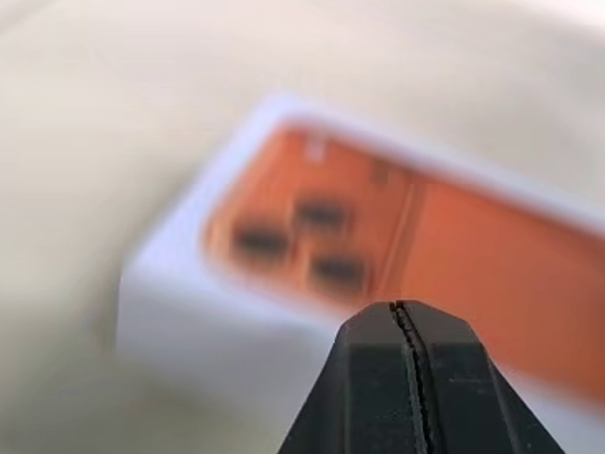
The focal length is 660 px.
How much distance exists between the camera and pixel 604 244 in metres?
0.172

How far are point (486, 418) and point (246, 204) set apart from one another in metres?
0.097

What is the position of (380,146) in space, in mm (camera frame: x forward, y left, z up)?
(185, -22, 23)

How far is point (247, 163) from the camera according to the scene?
0.165 m

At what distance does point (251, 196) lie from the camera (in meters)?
0.155

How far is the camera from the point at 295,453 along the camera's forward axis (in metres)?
0.065

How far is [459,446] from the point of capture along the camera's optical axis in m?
0.061

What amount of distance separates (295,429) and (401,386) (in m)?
0.012

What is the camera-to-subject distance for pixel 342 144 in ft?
0.595

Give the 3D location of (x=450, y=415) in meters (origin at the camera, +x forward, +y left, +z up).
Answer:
(0.064, -0.015, -0.019)

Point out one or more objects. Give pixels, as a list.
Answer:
- lid (600, 315)

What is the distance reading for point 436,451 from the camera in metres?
0.061

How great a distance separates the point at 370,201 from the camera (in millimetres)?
161
